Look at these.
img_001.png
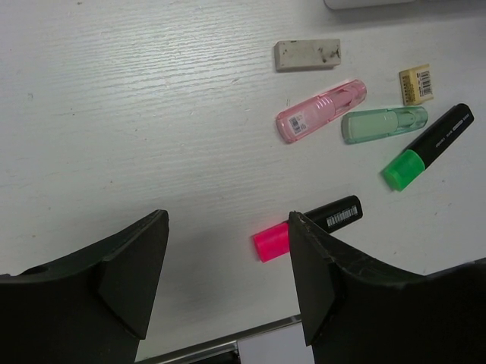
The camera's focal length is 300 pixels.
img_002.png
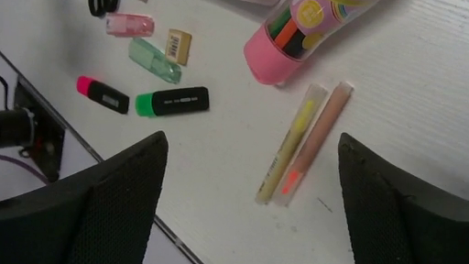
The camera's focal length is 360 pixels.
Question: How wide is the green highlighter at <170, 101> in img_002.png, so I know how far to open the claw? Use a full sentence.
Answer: The real-world width of the green highlighter at <170, 101> in img_002.png is close to 2.7 centimetres.

